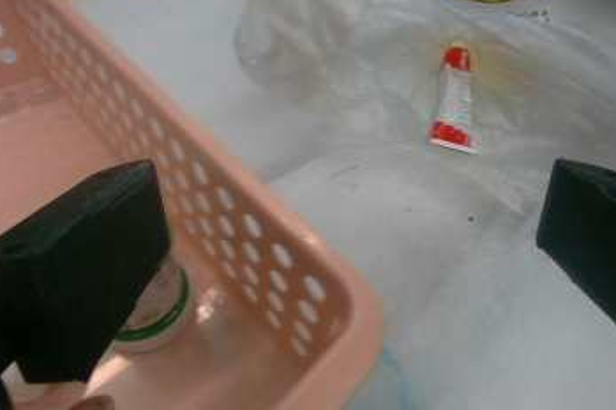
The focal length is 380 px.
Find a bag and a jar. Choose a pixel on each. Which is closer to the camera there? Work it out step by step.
Bag: at (329, 48), depth ~ 32.0 cm
Jar: at (154, 310), depth ~ 14.4 cm
Compare the depths: 14.4 < 32.0
Closer: jar
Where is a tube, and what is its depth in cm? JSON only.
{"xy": [454, 96], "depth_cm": 29.0}
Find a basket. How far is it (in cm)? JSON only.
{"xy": [251, 251], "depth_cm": 13.8}
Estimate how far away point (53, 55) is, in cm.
21.0
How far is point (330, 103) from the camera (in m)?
0.28
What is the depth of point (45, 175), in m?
0.21
